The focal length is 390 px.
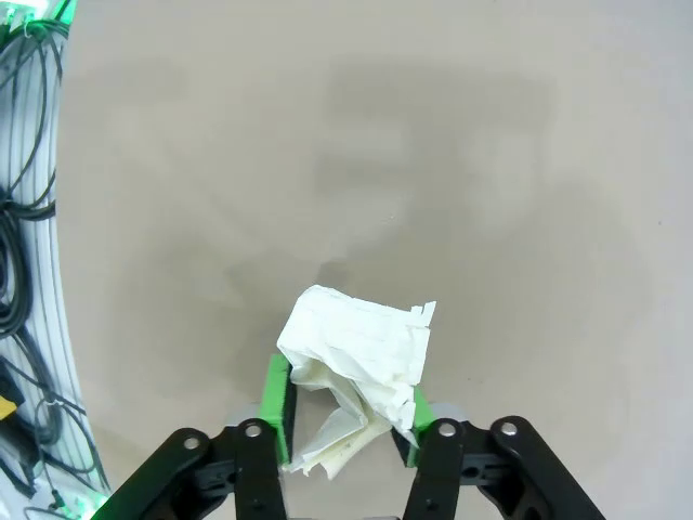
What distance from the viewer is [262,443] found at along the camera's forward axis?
9.2cm

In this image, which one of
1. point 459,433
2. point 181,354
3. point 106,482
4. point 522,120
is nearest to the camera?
point 459,433

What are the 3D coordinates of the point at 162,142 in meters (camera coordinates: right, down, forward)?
(-0.075, -0.052, 0.144)

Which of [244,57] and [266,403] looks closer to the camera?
[266,403]

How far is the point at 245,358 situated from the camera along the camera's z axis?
161 mm

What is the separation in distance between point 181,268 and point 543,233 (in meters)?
0.143

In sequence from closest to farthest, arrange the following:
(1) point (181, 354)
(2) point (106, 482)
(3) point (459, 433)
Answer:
(3) point (459, 433), (1) point (181, 354), (2) point (106, 482)

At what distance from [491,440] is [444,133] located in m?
0.098

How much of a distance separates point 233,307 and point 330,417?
0.059m

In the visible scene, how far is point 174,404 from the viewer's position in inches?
6.92

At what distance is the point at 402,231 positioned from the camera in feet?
0.450

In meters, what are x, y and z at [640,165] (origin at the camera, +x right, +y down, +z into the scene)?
(0.111, -0.039, 0.115)

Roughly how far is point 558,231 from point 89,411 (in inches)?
10.30

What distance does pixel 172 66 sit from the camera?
0.444 feet

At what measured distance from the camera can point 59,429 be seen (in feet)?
1.368

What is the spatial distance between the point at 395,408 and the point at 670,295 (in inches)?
4.92

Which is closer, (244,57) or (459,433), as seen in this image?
(459,433)

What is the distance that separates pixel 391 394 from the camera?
10.8cm

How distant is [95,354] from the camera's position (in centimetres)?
17.9

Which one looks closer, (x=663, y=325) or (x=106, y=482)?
(x=663, y=325)

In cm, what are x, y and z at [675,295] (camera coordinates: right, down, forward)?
(13.7, 1.1, 12.2)

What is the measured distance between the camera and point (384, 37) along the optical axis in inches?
4.77
